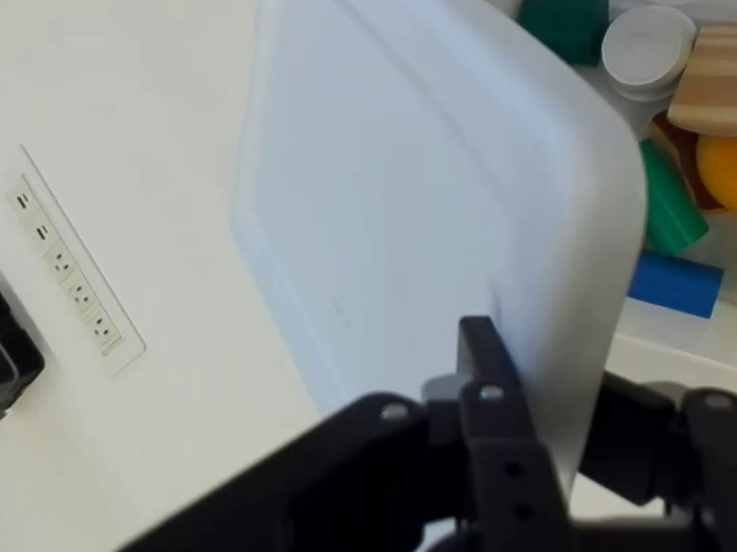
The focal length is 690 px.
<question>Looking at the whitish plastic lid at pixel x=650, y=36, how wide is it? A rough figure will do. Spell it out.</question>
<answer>forty-three millimetres</answer>
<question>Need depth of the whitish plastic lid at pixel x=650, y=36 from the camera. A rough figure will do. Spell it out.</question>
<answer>three hundred fifty-six millimetres</answer>
